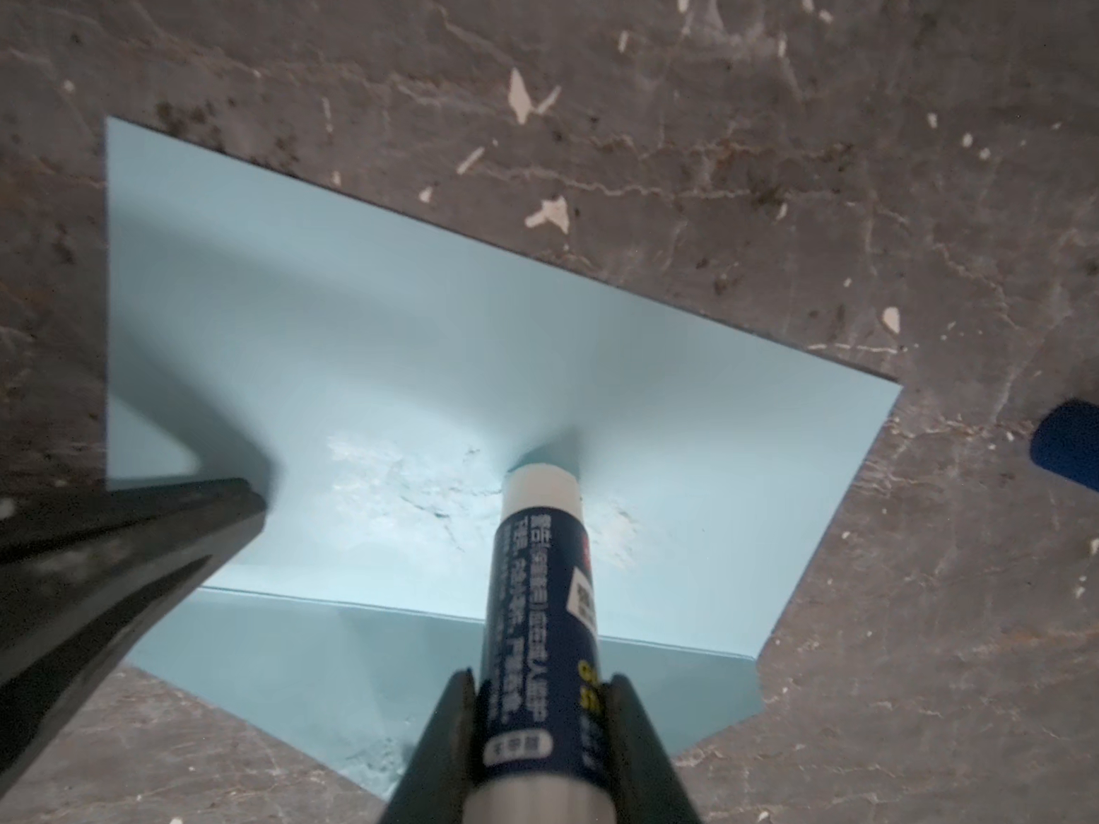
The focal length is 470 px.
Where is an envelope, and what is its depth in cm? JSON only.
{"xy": [345, 357], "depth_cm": 12.3}
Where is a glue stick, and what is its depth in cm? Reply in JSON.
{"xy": [539, 799], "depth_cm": 6.4}
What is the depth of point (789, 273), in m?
0.136
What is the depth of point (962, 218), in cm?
13.9
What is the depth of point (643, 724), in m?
0.076
